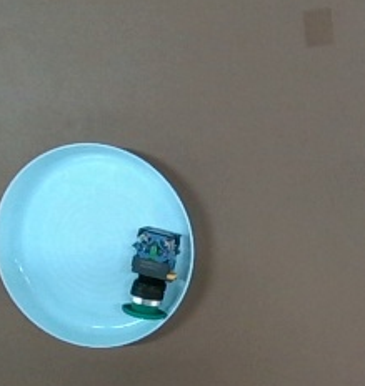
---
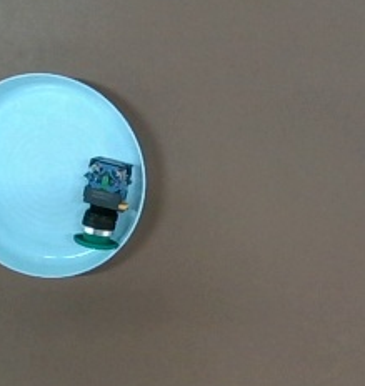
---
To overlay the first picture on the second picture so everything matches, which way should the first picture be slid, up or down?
up
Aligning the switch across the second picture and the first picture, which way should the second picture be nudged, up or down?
down
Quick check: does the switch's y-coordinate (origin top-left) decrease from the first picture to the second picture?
yes
